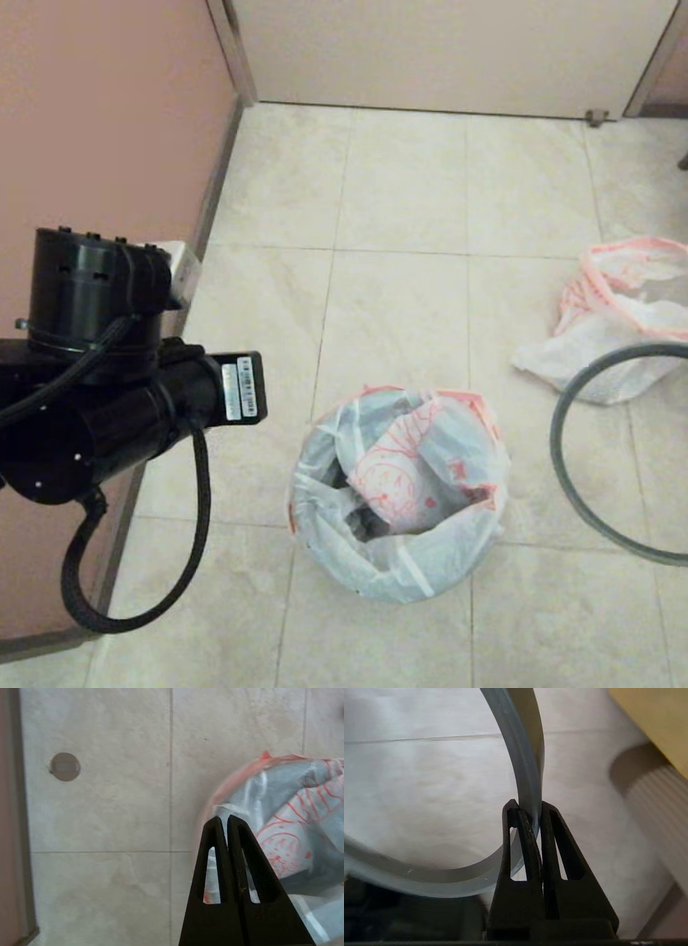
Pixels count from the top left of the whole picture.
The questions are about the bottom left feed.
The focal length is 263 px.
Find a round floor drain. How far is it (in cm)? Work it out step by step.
Location: (64, 766)
Opposite edges: (53, 757), (77, 776)
Apparent size = √((77 - 53)² + (776 - 757)²) = 31 px
True size ≈ 6.3 cm
Distance = focal length · true size / apparent size = 263 · 6.3 / 31 = 53.4 cm
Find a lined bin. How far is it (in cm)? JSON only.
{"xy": [300, 881], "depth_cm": 43.4}
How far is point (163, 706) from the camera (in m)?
0.582
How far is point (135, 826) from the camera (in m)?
0.593
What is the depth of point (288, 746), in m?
0.609
